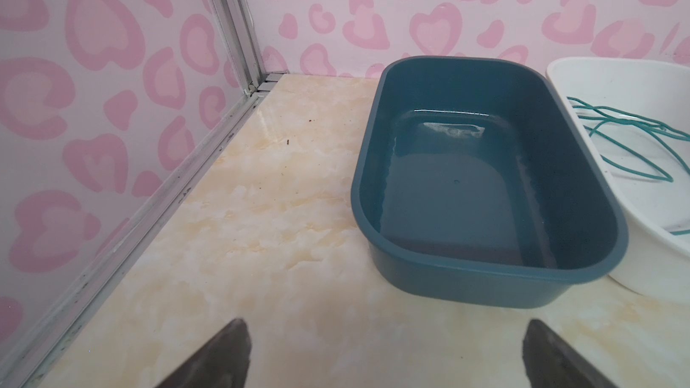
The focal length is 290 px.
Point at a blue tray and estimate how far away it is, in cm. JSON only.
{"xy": [488, 214], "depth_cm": 24.4}
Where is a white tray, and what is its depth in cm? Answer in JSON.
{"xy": [677, 276], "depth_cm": 16.8}
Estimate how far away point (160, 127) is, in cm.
33.4
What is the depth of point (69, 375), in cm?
17.2
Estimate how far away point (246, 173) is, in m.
0.29
